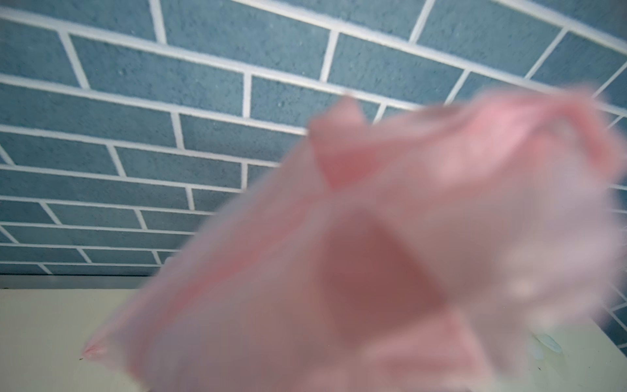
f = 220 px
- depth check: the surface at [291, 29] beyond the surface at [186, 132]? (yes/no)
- no
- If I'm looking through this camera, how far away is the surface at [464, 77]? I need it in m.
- 0.200m
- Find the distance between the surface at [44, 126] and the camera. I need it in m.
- 0.191m
